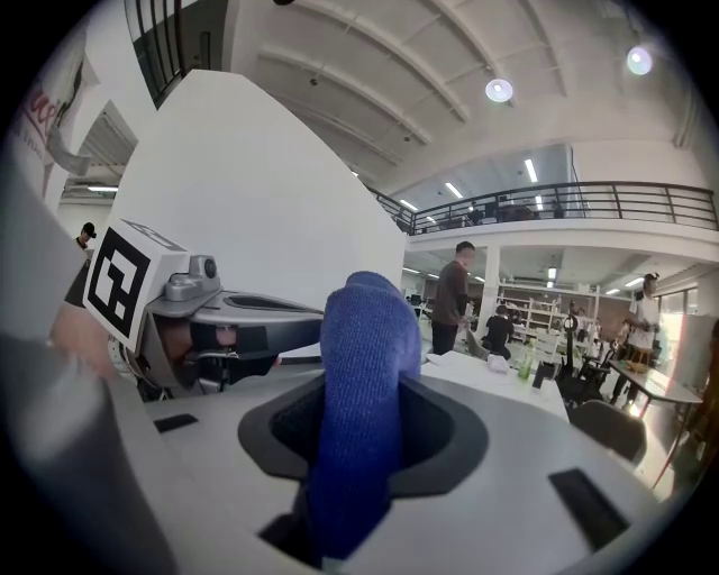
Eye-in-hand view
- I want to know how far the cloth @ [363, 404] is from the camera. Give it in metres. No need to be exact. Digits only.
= 0.13
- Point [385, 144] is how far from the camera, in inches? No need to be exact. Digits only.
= 194
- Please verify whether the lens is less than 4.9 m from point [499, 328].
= yes
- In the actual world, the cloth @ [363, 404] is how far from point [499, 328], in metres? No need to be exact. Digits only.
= 3.32
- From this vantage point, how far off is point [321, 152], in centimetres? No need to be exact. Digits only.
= 182
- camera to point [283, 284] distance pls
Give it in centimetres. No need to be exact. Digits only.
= 175
